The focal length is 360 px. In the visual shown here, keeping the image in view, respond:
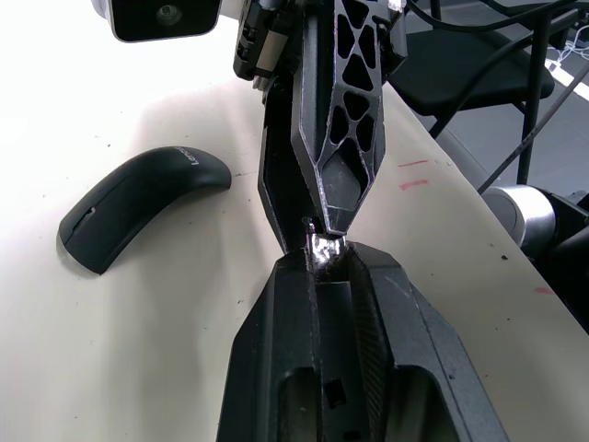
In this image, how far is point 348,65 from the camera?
4.19 inches

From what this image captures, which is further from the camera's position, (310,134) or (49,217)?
(49,217)

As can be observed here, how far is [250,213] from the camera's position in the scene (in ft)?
0.759

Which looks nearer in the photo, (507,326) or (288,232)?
(288,232)

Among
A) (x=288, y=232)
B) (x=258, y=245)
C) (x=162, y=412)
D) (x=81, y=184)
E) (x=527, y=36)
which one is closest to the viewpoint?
(x=288, y=232)

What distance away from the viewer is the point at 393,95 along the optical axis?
1.040 feet

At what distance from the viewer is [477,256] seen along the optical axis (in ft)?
0.671

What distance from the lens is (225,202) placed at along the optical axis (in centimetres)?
23.9

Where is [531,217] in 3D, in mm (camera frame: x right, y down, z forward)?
(226, -4, 338)

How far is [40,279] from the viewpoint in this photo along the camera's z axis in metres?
0.206

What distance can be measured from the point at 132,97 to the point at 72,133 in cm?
6.3

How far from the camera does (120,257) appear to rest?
21.4 cm

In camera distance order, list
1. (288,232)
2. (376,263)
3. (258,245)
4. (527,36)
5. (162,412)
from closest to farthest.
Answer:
(376,263) → (288,232) → (162,412) → (258,245) → (527,36)

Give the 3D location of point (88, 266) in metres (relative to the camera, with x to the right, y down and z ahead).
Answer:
(-0.120, 0.026, 0.208)

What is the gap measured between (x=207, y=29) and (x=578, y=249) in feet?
1.101

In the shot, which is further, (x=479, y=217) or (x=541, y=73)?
(x=541, y=73)

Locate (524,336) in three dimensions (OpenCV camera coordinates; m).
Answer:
(0.113, 0.056, 0.174)

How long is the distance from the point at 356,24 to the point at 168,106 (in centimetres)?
24.7

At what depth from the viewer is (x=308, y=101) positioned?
98mm

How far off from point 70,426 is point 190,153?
0.525ft

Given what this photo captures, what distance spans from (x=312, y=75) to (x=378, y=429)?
87mm

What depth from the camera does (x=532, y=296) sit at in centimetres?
18.7
